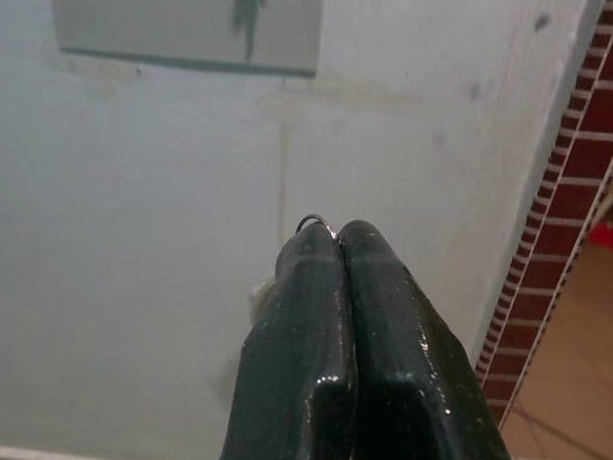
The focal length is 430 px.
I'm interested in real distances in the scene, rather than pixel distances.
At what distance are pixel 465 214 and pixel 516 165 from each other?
80 mm

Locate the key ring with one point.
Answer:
(312, 217)

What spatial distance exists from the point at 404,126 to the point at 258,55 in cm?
18.1

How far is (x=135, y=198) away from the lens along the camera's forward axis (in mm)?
545

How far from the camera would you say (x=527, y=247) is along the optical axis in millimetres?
509

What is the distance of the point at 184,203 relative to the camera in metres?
0.543

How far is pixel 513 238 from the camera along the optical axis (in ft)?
1.733

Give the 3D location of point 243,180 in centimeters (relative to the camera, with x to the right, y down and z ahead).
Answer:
(-7.8, -6.1, 52.3)

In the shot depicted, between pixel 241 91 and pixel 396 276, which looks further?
pixel 241 91

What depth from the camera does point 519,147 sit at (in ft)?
1.587

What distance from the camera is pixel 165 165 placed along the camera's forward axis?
521 mm

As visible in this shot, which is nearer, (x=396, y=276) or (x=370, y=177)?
(x=396, y=276)

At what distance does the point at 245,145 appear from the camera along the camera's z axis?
1.647 ft

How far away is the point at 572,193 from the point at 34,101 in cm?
63.3

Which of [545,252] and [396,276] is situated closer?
[396,276]

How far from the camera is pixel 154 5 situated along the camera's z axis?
1.421 feet

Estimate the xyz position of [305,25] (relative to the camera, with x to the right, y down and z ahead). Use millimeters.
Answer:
(-1, -212, 434)

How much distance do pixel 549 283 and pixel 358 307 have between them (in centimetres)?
54.6
